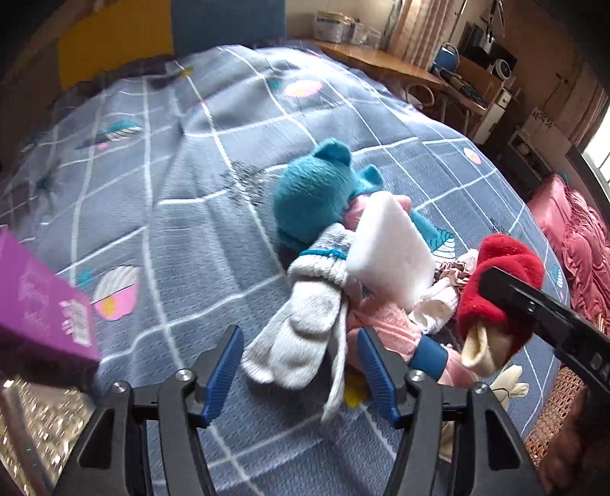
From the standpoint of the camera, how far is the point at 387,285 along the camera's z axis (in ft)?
0.456

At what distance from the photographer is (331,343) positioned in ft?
0.417

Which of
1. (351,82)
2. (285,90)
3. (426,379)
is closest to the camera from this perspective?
(426,379)

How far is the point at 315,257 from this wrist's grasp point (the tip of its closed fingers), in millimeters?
44

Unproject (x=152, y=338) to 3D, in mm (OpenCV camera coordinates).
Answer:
(-105, 52, 138)

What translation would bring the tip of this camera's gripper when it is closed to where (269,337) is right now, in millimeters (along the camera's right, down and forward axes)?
(-17, 7, 2)

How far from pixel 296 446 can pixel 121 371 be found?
142mm

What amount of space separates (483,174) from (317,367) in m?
0.476

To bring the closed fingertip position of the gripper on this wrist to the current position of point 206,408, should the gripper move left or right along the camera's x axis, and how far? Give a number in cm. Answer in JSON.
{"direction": "left", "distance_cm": 3.1}

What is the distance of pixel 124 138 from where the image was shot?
261 mm

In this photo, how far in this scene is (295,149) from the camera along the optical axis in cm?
25.4

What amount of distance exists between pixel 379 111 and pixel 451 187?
175mm

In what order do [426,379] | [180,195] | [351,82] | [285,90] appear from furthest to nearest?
[351,82] → [285,90] → [180,195] → [426,379]

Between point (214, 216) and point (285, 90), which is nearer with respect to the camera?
point (214, 216)

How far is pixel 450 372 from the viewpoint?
127 mm

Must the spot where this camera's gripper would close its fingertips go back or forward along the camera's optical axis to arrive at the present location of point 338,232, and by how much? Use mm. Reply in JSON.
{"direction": "forward", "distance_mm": 21}

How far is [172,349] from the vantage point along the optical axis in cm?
14.0

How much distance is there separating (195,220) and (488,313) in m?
0.231

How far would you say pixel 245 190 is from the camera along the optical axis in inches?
8.61

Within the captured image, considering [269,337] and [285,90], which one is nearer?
[269,337]

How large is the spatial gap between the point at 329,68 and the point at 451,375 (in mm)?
563

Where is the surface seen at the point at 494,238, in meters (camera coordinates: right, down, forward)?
(0.136, -0.020, 0.120)

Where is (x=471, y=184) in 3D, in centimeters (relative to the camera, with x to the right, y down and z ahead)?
(28.8, -13.7, 29.7)

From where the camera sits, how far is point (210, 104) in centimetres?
26.5

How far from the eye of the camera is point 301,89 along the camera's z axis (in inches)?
11.77

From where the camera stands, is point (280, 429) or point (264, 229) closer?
point (280, 429)

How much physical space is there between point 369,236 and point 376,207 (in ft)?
0.070
